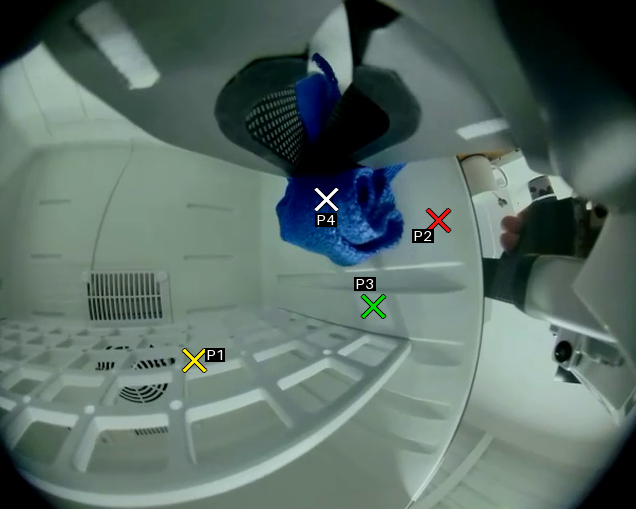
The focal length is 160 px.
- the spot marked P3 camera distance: 9.6 cm
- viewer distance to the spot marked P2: 7.0 cm
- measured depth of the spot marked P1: 6.3 cm
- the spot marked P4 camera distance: 8.3 cm
